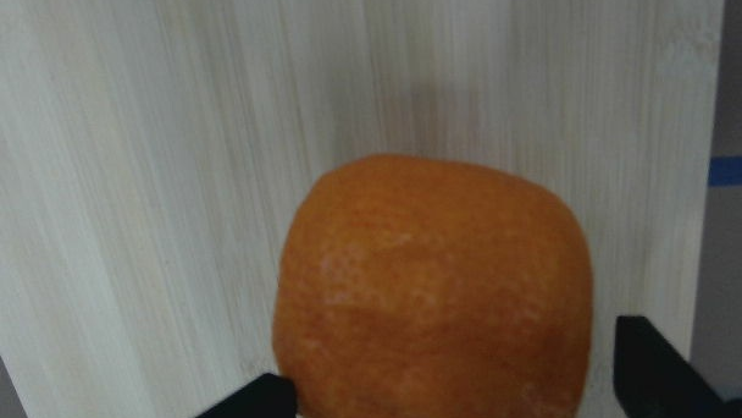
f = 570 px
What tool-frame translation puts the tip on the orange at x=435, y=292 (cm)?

Left by 0.3 cm, up by 2.9 cm, back by 3.9 cm

